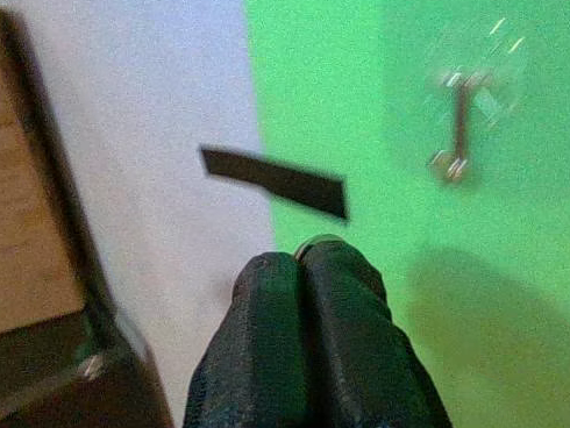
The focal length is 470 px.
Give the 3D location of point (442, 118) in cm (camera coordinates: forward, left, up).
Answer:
(10.2, -3.3, 2.0)

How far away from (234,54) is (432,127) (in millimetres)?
90

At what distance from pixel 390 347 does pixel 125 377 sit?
0.511 meters

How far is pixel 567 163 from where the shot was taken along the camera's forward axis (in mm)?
86

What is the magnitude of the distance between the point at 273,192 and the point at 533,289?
98 mm

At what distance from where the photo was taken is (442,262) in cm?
11.6

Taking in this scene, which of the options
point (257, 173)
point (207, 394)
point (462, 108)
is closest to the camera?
point (207, 394)

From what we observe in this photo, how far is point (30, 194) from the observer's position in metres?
0.528

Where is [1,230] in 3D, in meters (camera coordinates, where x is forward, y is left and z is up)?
(0.530, 0.331, -0.020)

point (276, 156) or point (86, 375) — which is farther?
point (86, 375)

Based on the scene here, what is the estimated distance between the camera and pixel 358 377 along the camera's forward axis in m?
0.061

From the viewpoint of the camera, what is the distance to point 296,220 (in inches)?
6.65

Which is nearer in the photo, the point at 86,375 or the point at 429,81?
the point at 429,81

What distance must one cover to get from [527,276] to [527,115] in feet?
0.109

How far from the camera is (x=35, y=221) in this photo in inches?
21.18

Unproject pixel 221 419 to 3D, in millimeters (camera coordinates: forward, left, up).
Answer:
(57, 8, -25)

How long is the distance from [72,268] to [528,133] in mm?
580

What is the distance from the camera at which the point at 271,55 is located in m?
0.149

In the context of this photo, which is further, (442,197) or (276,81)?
(276,81)

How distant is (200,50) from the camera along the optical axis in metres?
0.189

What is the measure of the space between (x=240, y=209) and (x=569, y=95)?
0.466ft

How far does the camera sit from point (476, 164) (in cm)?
10.0

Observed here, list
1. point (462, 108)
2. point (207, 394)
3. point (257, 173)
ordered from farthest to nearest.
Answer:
1. point (257, 173)
2. point (462, 108)
3. point (207, 394)
